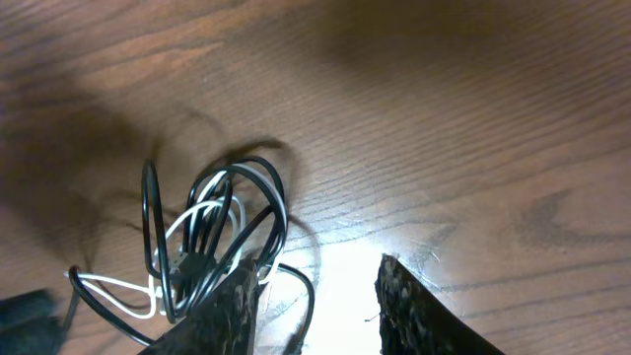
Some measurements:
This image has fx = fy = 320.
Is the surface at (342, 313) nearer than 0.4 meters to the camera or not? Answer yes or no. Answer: yes
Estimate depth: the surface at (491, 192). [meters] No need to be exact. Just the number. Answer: 0.22
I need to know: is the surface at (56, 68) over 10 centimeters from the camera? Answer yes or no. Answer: yes
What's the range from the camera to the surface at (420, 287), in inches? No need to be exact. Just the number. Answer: 3
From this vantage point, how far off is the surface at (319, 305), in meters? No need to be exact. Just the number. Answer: 0.25
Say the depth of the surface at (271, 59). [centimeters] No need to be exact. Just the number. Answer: 23
